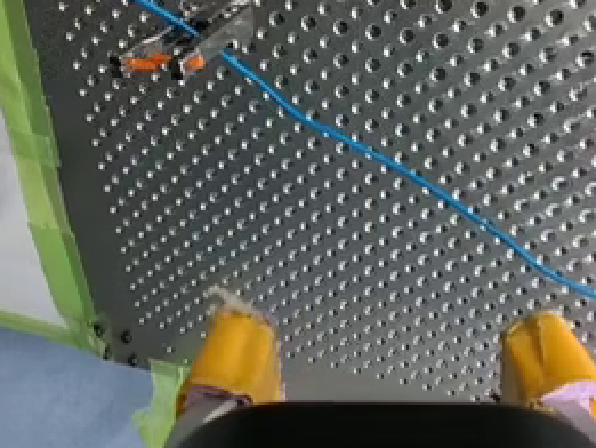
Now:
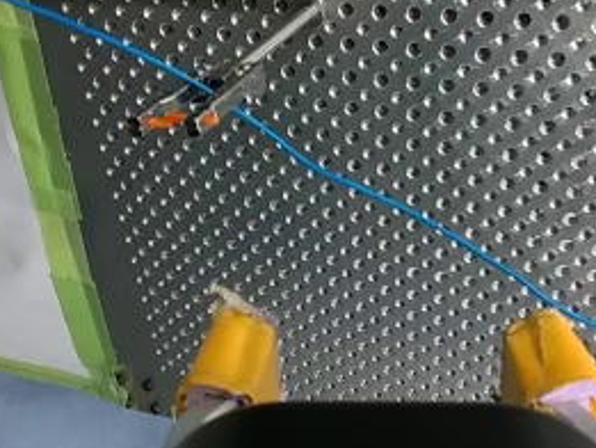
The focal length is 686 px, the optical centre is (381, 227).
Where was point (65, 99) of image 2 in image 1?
[45, 40]
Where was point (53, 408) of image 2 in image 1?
[29, 357]
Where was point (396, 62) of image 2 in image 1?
[390, 14]
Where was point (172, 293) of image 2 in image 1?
[152, 245]
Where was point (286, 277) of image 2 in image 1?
[269, 233]
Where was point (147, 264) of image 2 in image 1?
[126, 213]
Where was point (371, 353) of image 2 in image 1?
[352, 312]
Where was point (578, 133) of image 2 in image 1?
[572, 95]
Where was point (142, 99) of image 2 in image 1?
[125, 42]
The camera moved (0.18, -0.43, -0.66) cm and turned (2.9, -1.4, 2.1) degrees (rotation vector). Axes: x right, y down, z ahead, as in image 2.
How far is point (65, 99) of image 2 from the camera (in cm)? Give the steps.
Match in image 1: (45, 40)
Lens distortion: small
Corrected for the turn = (45, 40) rotated by (-2.9, 1.4, -2.1) degrees = (64, 91)
Parallax in y = 91 − 99 = -8 px, too small to triangulate
Depth ≈ 48.6 cm
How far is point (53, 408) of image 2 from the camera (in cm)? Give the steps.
Match in image 1: (29, 357)
Lens distortion: small
Corrected for the turn = (29, 357) rotated by (-2.9, 1.4, -2.1) degrees = (52, 404)
Parallax in y = 404 − 408 = -4 px, too small to triangulate
Depth ≈ 79.7 cm
